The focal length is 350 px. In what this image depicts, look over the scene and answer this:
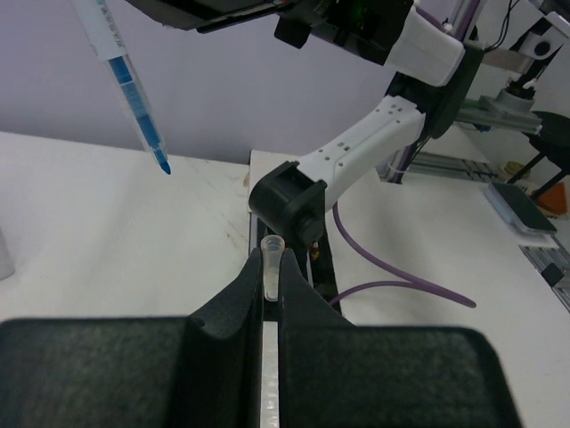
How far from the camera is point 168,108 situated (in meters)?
0.646

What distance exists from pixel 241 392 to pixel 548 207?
2.857 metres

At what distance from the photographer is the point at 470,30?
0.551 m

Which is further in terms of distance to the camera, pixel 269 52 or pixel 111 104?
pixel 111 104

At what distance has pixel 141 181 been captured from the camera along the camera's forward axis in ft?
1.914

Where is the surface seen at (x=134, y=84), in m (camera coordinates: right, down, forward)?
(-0.054, -0.045, 0.118)

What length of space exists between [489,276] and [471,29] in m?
0.402

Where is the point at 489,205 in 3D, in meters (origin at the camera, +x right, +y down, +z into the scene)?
(0.431, -0.024, 0.746)

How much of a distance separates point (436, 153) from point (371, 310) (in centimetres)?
59.2

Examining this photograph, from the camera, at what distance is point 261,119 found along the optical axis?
0.671 m

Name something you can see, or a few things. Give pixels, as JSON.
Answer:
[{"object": "small clear pen cap", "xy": [271, 254]}]

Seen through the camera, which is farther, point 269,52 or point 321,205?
point 269,52

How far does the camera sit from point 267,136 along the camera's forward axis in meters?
0.696

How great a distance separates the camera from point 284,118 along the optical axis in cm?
67.2

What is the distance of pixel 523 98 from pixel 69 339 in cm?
141.3

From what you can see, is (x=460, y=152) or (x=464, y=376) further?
(x=460, y=152)

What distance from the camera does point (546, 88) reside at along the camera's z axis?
191.9 cm

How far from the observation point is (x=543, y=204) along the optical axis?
230.8cm
